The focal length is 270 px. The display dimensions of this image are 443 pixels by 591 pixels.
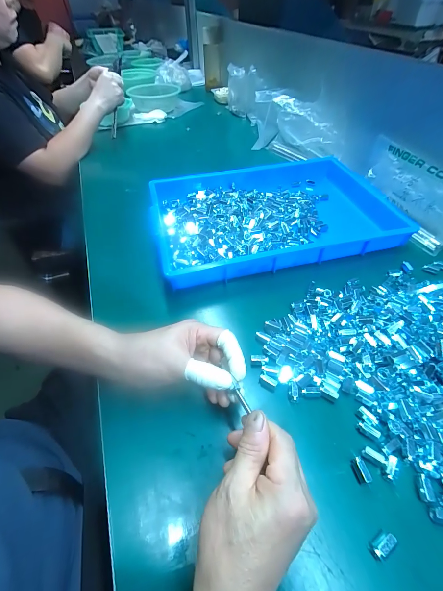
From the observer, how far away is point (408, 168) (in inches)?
19.15

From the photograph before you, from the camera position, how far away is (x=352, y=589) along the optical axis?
8.57 inches

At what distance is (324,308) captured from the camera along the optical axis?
370 mm

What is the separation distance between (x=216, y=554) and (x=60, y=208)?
920 millimetres

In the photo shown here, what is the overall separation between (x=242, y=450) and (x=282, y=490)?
41 millimetres

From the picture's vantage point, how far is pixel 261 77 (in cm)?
79.9

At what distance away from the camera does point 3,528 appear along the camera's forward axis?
0.233 m

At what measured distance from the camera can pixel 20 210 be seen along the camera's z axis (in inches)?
32.84

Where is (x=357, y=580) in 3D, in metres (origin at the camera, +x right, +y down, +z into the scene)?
(0.110, 0.230, 0.221)

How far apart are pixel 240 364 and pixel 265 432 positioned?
7.3 centimetres

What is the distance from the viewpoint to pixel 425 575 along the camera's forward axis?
0.734 feet

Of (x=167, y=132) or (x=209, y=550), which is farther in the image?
(x=167, y=132)

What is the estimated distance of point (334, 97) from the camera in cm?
64.5

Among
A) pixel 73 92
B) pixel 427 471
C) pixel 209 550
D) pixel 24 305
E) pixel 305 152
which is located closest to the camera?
pixel 209 550

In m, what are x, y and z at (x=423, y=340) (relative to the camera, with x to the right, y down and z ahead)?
(0.230, 0.051, 0.312)

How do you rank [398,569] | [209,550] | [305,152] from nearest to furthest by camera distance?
[209,550] < [398,569] < [305,152]

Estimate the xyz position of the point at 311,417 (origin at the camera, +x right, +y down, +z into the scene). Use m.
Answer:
(0.100, 0.136, 0.304)

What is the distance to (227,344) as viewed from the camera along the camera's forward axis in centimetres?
29.4

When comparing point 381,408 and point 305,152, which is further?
point 305,152

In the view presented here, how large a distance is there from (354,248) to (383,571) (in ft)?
1.283

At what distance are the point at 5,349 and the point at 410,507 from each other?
0.456m

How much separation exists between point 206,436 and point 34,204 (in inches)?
33.93
